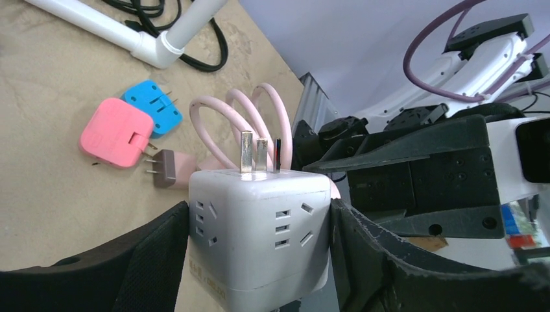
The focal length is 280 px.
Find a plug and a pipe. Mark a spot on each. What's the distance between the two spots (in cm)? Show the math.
Plug: pixel (144, 95), depth: about 33.2 cm
Pipe: pixel (157, 51), depth: about 35.1 cm
Offset across the image: about 6.1 cm
Depth offset = 35.1 - 33.2 = 1.9 cm
Straight-line distance = sqrt(offset across the image^2 + depth offset^2) = sqrt(6.1^2 + 1.9^2) = 6.4 cm
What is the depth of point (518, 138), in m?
0.187
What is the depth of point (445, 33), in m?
0.610
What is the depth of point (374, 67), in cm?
70.7
